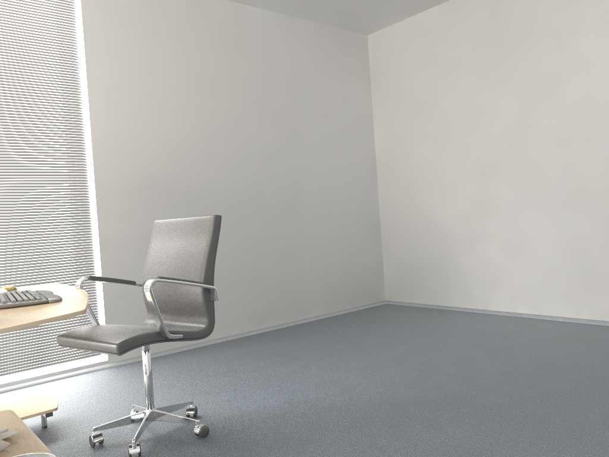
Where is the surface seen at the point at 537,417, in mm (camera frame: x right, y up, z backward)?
(1079, -875, -2445)

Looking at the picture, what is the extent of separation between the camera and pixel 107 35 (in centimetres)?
400

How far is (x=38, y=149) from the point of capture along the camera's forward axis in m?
3.72

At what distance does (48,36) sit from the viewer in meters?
3.79

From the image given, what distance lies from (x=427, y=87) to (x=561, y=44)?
132cm

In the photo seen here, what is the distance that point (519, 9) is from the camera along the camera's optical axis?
4532 millimetres

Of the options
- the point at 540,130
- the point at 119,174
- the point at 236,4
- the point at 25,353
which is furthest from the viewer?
the point at 236,4

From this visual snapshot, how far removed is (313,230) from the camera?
526 cm

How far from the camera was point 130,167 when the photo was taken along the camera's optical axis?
161 inches

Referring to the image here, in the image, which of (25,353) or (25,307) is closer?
(25,307)

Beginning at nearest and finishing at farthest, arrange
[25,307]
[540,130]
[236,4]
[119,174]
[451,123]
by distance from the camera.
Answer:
[25,307] < [119,174] < [540,130] < [236,4] < [451,123]

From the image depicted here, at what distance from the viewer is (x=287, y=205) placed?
199 inches

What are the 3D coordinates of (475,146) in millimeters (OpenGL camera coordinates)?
(1601, 765, -4937)

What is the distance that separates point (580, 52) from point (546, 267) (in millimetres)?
1762

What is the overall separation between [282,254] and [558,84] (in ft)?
9.14

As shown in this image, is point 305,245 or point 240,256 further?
point 305,245

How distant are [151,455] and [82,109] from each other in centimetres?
272

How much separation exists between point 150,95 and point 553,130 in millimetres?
3309

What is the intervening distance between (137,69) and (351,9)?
2.19 metres

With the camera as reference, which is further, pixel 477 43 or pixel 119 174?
pixel 477 43

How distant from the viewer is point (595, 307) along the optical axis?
4212 mm

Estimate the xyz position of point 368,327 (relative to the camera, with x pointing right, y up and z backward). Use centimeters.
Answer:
(57, -88, -468)

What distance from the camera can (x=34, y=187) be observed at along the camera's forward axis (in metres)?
3.70
